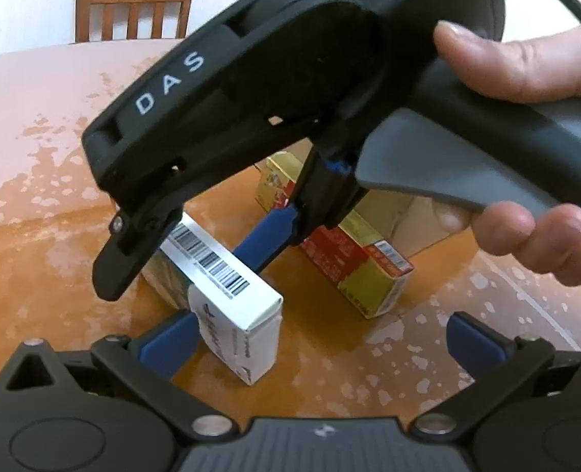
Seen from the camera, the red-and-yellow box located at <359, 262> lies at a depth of twenty-two centimetres.
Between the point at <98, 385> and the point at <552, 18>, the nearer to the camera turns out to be the point at <98, 385>.
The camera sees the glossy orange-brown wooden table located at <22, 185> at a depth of twenty-four centimetres.
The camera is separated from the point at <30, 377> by eight centimetres.
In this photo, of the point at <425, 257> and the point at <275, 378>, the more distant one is the point at <425, 257>.
